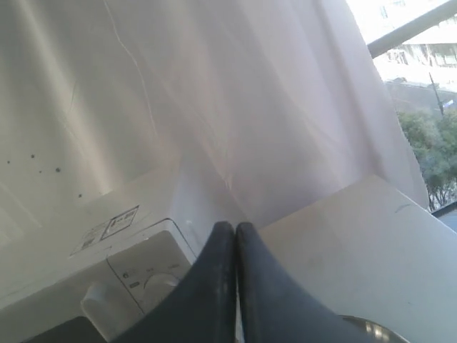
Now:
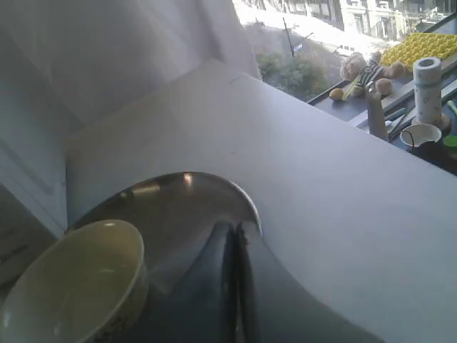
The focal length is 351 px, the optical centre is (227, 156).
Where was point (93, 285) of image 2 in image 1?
out of view
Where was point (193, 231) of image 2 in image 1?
out of view
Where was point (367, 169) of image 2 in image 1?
out of view
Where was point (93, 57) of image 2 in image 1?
[265, 173]
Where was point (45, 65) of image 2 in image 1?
[229, 181]
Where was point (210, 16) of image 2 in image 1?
[372, 135]
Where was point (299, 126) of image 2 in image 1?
out of view
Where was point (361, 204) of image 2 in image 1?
out of view
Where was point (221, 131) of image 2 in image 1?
[393, 271]
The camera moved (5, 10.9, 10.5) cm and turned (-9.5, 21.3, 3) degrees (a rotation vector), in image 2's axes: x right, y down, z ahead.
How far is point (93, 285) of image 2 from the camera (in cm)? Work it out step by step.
In image 1: out of view, so can't triangulate
Depth by eye ≈ 35.6 cm
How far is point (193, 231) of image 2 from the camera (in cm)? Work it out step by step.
In image 1: out of view, so can't triangulate
Depth by eye ≈ 37.5 cm
